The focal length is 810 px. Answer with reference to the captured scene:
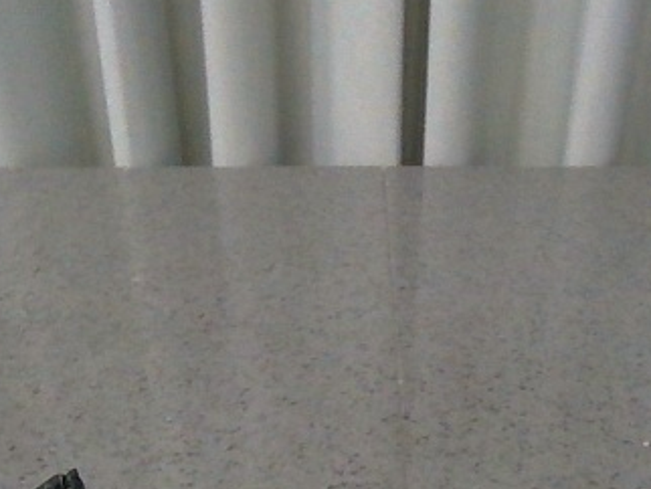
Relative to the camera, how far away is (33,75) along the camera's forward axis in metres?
0.671

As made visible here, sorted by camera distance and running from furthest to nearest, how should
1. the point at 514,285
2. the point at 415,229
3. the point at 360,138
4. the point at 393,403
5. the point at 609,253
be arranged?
the point at 360,138 → the point at 415,229 → the point at 609,253 → the point at 514,285 → the point at 393,403

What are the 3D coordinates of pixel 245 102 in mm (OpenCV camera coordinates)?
(-64, -113, 656)

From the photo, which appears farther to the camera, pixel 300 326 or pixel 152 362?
pixel 300 326

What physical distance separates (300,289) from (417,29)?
267 mm

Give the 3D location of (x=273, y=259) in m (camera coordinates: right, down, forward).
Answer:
(-0.033, 0.010, 0.518)

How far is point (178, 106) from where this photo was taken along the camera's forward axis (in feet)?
2.281

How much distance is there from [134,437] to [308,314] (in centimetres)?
13.3

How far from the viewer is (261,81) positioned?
2.142ft

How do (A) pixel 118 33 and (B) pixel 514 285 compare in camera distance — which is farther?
(A) pixel 118 33

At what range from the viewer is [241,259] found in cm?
51.9

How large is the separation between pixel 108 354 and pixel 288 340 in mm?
95

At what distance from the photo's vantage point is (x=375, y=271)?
0.503 m

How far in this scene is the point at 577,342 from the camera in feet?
1.404

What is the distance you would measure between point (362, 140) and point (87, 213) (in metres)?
0.228

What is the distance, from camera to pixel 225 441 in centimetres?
35.5

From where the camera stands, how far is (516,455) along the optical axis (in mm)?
345

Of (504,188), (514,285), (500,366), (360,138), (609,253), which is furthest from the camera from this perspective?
(360,138)

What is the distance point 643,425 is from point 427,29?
1.256 ft

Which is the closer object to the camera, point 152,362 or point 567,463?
point 567,463

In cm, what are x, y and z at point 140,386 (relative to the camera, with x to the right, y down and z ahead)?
(-9.2, 7.1, 39.4)

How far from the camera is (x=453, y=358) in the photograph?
41.5 cm

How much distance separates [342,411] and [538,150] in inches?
15.12
